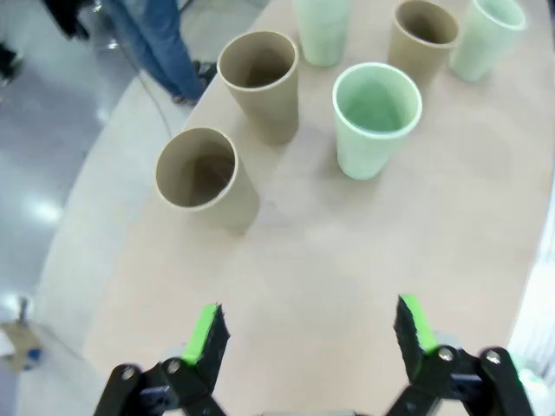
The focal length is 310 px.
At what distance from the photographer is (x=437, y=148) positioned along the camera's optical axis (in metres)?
0.42

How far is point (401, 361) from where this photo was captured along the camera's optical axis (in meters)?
0.37

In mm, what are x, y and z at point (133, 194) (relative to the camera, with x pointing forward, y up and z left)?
(1495, 98, 739)

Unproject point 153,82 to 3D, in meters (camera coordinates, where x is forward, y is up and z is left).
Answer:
(1.636, 0.768, 0.735)

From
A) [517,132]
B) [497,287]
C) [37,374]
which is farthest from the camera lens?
[37,374]

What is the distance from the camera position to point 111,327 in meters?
0.43

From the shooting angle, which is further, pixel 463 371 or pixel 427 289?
pixel 427 289

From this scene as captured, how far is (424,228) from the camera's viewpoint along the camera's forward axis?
0.40 metres

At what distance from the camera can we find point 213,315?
0.12 meters

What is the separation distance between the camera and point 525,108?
418mm

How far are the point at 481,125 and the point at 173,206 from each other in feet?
1.54

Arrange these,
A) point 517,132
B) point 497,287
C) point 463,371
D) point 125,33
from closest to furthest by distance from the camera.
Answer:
1. point 463,371
2. point 497,287
3. point 517,132
4. point 125,33

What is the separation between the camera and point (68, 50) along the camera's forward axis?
1.86 m

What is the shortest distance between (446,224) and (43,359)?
214.4 centimetres

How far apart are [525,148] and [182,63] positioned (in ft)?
4.24

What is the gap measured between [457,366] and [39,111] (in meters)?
2.62

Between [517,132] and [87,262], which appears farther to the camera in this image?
[87,262]

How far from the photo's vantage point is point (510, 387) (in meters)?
0.06

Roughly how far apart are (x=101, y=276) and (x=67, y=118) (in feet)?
3.65

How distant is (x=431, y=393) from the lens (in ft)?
0.23

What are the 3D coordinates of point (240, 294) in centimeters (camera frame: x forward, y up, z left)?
(41.8, -11.0, 5.1)

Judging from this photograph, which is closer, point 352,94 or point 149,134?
point 352,94

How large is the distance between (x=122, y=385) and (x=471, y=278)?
44.1 cm
